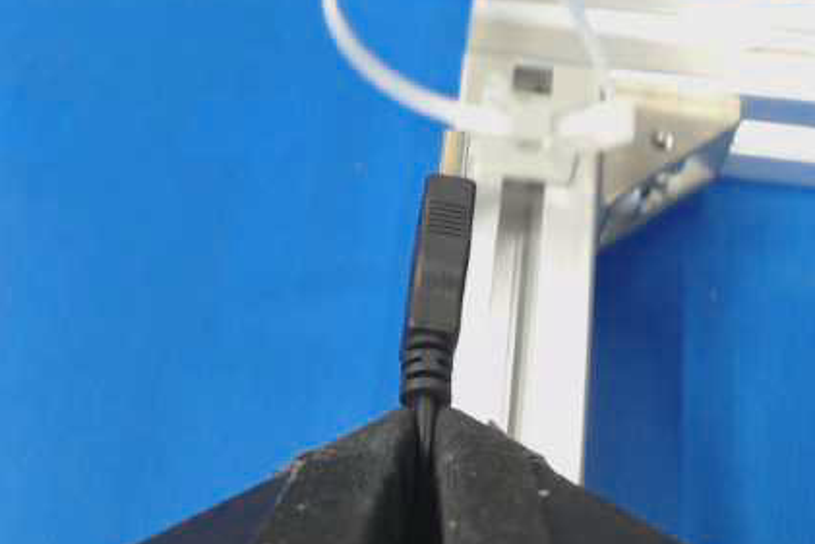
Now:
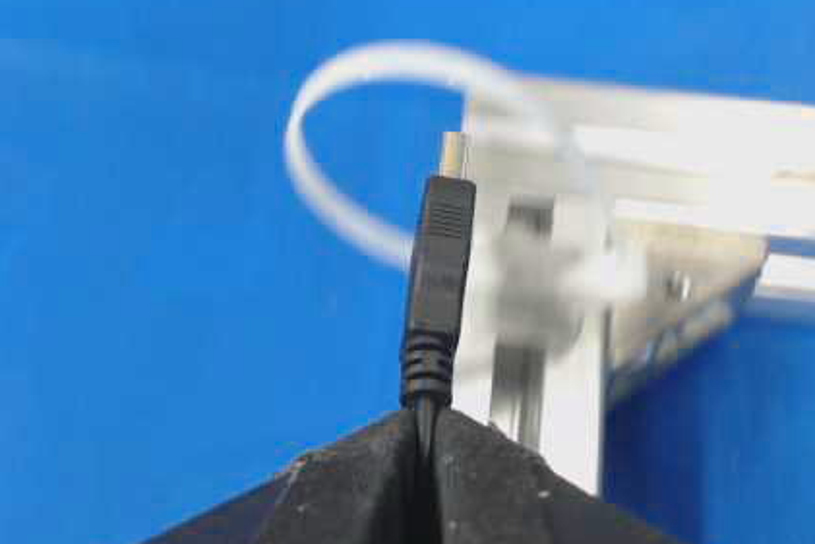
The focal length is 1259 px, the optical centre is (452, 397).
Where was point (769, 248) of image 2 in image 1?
[742, 113]
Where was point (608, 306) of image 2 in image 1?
[601, 152]
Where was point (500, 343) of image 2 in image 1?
[506, 180]
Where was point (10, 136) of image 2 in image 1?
[68, 16]
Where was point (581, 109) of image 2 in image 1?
out of view
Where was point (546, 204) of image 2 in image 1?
[547, 67]
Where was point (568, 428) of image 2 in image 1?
[563, 255]
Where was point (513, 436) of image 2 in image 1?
[516, 264]
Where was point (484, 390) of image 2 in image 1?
[491, 221]
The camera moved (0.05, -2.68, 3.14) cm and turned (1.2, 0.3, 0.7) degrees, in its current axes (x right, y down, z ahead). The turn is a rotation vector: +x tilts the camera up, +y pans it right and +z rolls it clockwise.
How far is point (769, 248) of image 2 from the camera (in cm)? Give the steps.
Same point in image 1: (742, 113)
Lens distortion: small
Corrected for the turn = (742, 113) rotated by (-1.2, -0.3, -0.7) degrees = (730, 137)
Disparity in y = 137 - 248 = -111 px
Pixels from centre = 137 - 397 = -260 px
Depth = (focal length × move down - pixels from centre × move ahead) / disparity = (1259 × (-2.68) - (-260) × 3.14) / (-111) = (-3374.12 - (-816.4)) / (-111) = -2557.72 / (-111) = 23.0 cm
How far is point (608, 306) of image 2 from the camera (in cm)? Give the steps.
Same point in image 1: (601, 152)
Lens distortion: small
Corrected for the turn = (601, 152) rotated by (-1.2, -0.3, -0.7) degrees = (591, 178)
Disparity in y = 178 - 306 = -128 px
Pixels from centre = 178 - 397 = -219 px
Depth = (focal length × move down - pixels from centre × move ahead) / disparity = (1259 × (-2.68) - (-219) × 3.14) / (-128) = (-3374.12 - (-687.66)) / (-128) = -2686.46 / (-128) = 21.0 cm
